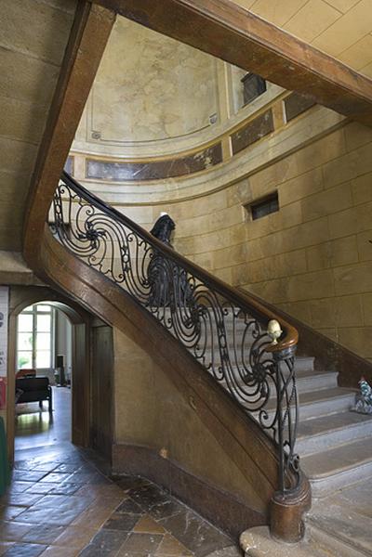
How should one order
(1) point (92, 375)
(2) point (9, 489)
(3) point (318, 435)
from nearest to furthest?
(3) point (318, 435)
(2) point (9, 489)
(1) point (92, 375)

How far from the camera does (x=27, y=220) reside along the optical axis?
8.75 feet

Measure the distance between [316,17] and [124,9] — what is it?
121 centimetres

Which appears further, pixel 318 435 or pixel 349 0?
pixel 318 435

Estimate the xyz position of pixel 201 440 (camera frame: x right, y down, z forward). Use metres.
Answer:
(0.12, 1.28, 2.86)

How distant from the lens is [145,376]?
3807 millimetres

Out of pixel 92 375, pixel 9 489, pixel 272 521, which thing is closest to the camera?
pixel 272 521

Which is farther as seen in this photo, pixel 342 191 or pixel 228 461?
pixel 342 191

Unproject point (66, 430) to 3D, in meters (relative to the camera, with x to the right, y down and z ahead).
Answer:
(-1.99, 2.54, 6.02)

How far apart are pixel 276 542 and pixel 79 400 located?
12.1ft

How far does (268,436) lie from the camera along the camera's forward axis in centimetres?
221

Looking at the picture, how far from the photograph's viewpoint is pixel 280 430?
203cm

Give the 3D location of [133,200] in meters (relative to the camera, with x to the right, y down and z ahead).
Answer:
(-0.88, -1.32, 6.08)

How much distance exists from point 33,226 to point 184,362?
63.0 inches

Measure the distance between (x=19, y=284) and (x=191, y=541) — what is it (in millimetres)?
3307

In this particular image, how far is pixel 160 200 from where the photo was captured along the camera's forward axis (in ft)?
19.8

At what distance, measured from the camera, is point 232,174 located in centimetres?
521

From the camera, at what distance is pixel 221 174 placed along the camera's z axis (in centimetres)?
543

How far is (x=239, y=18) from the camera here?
200cm

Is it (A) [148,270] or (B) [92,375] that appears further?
(B) [92,375]

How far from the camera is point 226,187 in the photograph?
5348 mm

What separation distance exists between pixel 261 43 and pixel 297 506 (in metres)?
2.61

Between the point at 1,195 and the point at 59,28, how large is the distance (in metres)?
1.41
